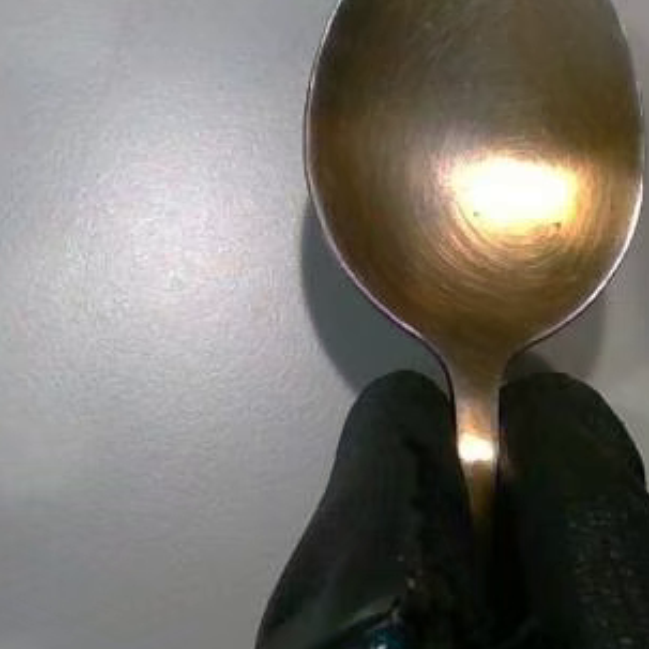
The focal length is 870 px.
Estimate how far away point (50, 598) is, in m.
0.109
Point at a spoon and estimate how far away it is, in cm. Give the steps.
Position in the image: (474, 133)
Endpoints: (343, 265), (641, 109)
Span in the image = sqrt((641 - 343)^2 + (265 - 109)^2) = 336 px
Physical span ≈ 4.3 cm
Depth = focal length * physical span / span in the image = 870 * 4.3 / 336 = 11.1 cm
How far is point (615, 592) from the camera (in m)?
0.064
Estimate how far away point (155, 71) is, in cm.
13.1
